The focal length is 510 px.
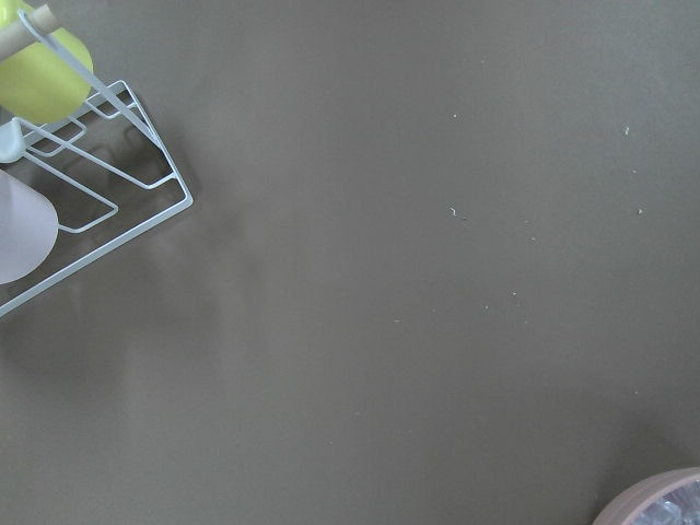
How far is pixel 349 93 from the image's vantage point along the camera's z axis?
0.46m

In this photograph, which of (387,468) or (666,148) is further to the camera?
(666,148)

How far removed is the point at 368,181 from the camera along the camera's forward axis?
44.1 cm

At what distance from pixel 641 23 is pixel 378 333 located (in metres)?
0.36

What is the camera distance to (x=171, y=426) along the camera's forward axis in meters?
0.42

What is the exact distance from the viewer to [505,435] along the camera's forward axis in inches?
15.81

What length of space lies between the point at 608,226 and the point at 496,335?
13.2cm

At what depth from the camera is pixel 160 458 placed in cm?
41.2

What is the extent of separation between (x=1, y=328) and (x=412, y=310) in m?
0.35

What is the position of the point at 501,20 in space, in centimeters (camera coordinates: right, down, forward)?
(13.6, -22.2, 45.9)

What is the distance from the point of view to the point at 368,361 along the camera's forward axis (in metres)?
0.42

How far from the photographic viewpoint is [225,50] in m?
0.47

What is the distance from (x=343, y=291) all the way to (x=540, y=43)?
0.28 meters

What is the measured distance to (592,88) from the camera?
44.5 cm

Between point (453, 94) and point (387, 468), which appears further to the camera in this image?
point (453, 94)

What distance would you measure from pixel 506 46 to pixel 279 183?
237 mm

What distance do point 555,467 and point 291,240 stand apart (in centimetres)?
27.9

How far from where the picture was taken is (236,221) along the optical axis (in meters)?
0.44

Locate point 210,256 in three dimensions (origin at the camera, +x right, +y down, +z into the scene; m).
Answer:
(-0.120, -0.008, 0.437)

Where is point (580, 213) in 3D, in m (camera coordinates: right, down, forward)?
(0.193, -0.043, 0.427)
